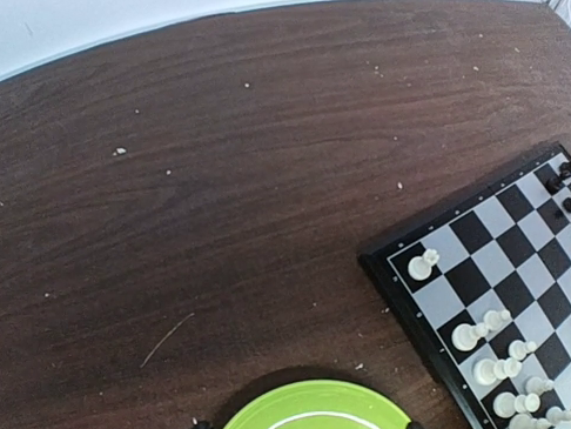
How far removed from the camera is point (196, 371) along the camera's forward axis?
255mm

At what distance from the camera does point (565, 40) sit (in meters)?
0.508

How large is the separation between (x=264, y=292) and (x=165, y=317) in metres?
0.076

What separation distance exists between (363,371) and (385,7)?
454 mm

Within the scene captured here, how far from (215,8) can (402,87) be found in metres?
0.250

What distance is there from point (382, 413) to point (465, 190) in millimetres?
214

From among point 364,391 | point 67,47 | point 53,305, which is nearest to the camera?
point 364,391

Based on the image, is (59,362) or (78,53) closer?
(59,362)

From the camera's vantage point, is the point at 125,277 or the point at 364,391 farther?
the point at 125,277

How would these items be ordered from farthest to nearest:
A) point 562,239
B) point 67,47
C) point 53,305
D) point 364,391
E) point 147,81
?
point 67,47, point 147,81, point 562,239, point 53,305, point 364,391

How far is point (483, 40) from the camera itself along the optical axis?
465 mm

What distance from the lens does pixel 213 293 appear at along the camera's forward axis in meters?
0.283

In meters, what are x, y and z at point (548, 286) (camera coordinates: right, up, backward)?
(0.223, -0.059, -0.281)

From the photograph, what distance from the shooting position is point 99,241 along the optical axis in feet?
0.970

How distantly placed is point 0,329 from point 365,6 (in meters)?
0.543

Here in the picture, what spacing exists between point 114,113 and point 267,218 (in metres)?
0.191

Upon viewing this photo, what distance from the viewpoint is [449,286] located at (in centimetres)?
27.7

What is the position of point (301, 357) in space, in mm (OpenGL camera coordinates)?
(11, -100, -264)

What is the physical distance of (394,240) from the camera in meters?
0.293

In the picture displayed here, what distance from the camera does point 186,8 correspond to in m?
0.436

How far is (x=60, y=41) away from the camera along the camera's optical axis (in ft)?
1.310

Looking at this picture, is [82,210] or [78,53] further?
[78,53]

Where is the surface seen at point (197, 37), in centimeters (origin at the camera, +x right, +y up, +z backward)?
(-10.2, 20.4, -41.8)
